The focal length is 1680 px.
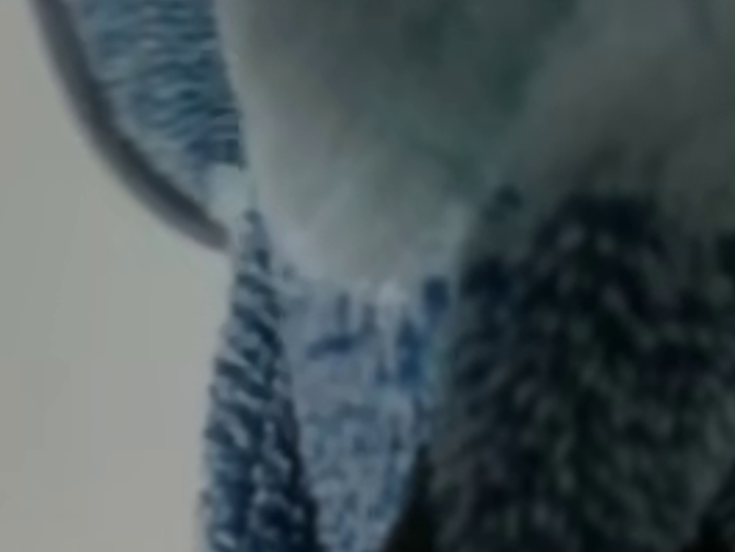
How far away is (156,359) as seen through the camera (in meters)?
0.263

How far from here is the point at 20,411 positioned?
0.925 feet

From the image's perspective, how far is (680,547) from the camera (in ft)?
0.332

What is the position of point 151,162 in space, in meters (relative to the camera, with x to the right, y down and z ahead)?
(-0.031, -0.016, 0.242)

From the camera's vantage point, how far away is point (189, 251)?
25.2 centimetres

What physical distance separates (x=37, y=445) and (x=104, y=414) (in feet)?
0.055

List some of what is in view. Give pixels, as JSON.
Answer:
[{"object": "towel", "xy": [625, 29]}]

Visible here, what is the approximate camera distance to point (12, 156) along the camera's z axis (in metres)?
0.263

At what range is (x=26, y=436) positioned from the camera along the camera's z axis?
11.15 inches

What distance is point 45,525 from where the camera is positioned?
28.9cm

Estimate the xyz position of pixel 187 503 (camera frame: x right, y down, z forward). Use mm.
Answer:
(-28, 35, 271)

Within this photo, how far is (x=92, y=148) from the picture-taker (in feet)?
0.827

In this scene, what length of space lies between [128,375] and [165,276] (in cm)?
2.0
